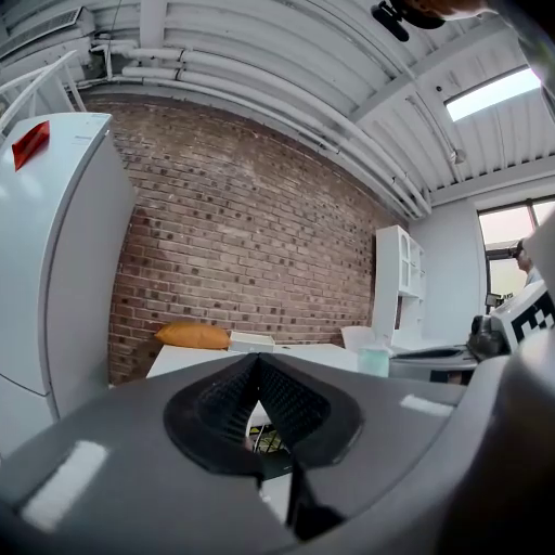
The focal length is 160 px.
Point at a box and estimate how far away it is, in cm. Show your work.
Position in the image: (242, 341)
Opposite edges: (231, 341), (273, 346)
Apparent span = √((273 − 231)² + (346 − 341)²) = 42 px
Actual span ≈ 22.8 cm
Distance from the camera = focal length × actual span ÷ apparent span = 160 × 22.8 ÷ 42 = 86.9 cm
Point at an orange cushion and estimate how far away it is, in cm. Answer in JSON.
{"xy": [179, 334], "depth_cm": 73.2}
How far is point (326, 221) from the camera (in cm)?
138.8
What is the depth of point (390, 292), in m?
1.37
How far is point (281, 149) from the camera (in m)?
1.25
